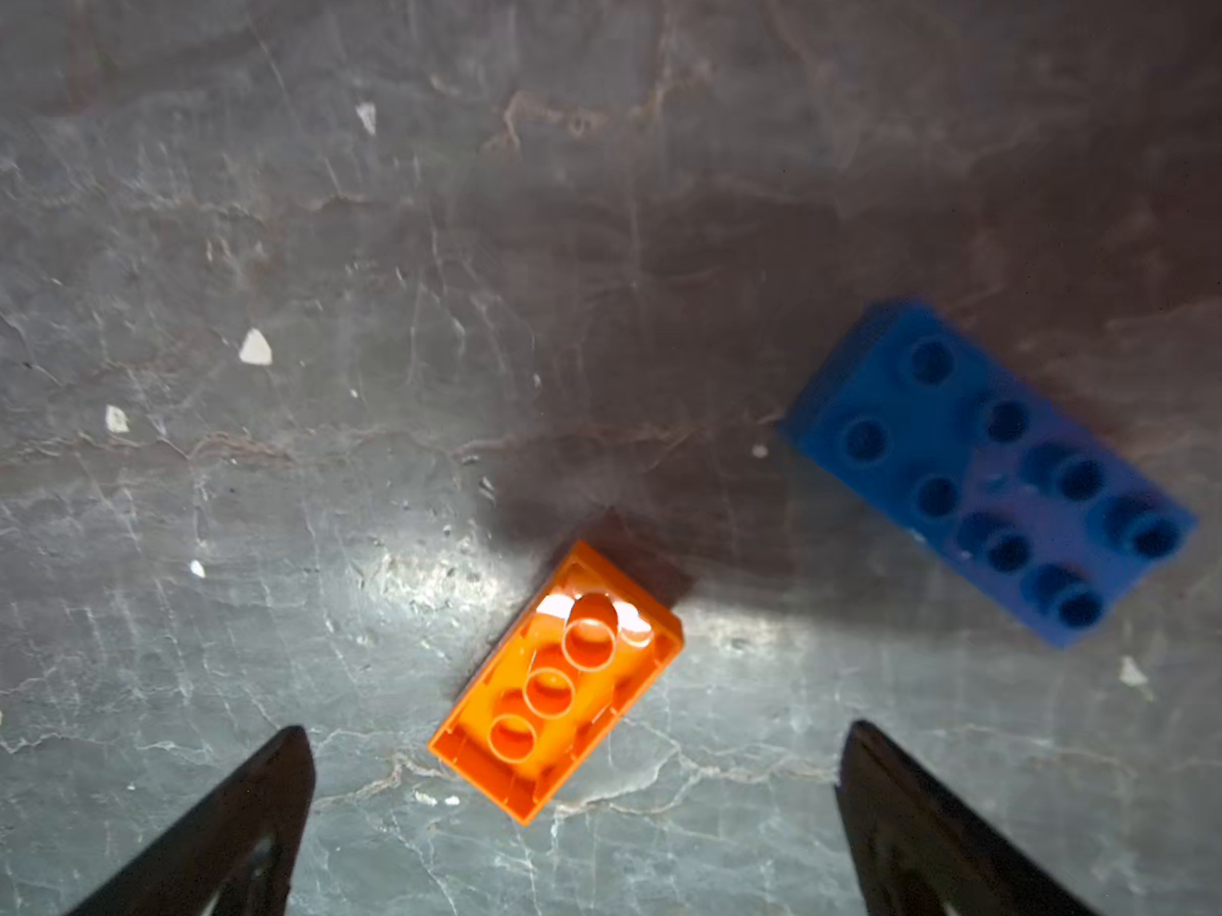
> Assuming the lens faces north, is the orange brick at (591, 641) east or west of the blue brick at (1044, 518)?
west
> In a left-right flipped copy of this picture, which side would the blue brick at (1044, 518) be on relative to the orange brick at (591, 641), right or left?
left
